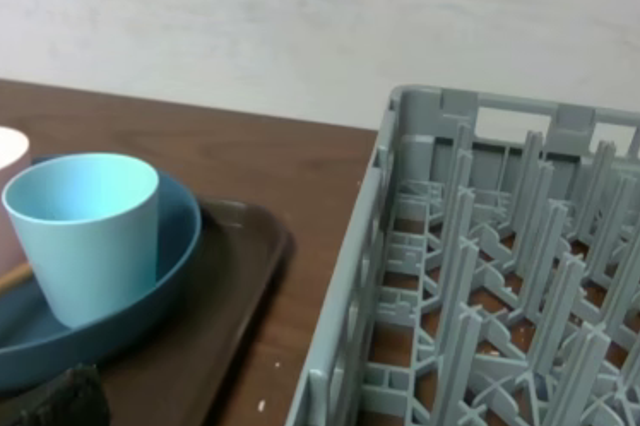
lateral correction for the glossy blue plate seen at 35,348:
left
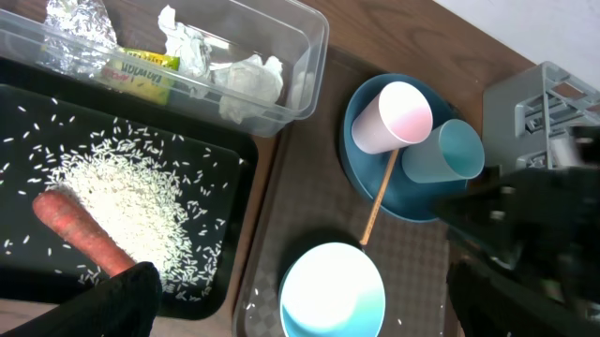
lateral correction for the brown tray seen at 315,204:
right
